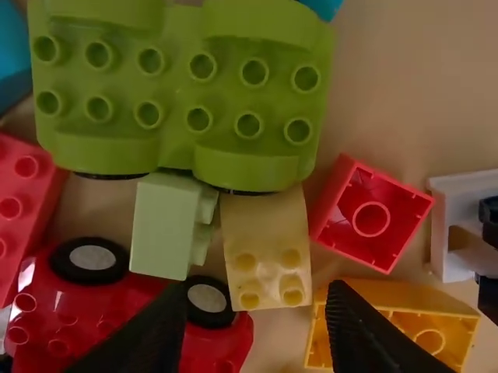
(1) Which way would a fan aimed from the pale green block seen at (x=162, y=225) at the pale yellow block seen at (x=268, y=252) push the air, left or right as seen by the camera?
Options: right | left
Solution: right
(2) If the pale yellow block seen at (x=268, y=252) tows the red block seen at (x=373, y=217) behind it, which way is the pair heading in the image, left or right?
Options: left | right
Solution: left
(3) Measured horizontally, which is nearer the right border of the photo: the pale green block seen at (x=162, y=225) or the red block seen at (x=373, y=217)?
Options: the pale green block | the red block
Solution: the red block
